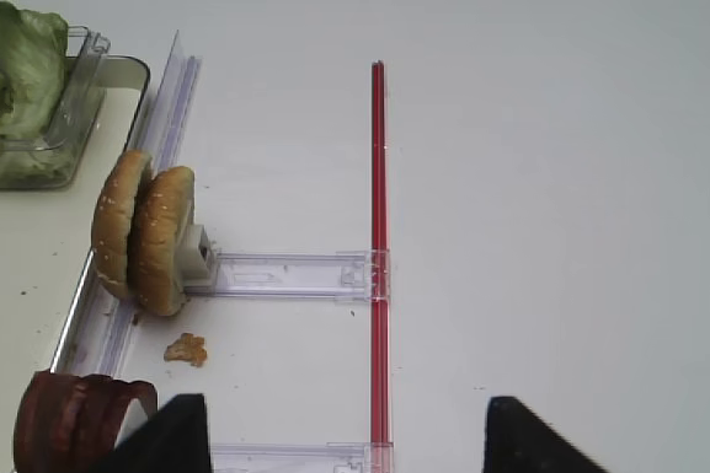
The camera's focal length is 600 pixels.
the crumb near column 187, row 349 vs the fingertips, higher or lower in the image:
higher
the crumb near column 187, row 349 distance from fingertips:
27.0 centimetres
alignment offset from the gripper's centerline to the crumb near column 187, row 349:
left 9.7 centimetres, down 10.4 centimetres
